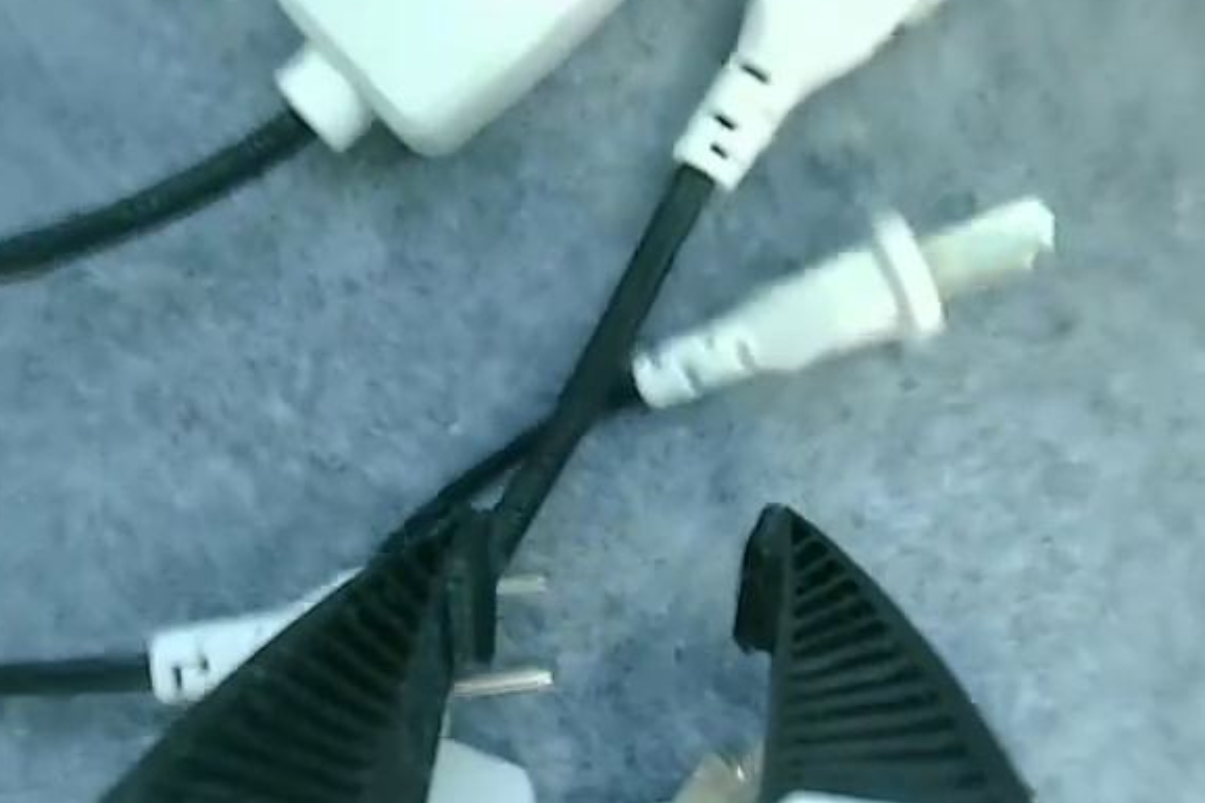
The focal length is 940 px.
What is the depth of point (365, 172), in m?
0.135
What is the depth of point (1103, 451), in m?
0.135
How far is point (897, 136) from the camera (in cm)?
13.3
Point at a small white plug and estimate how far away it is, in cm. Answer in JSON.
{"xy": [878, 295], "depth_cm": 12.3}
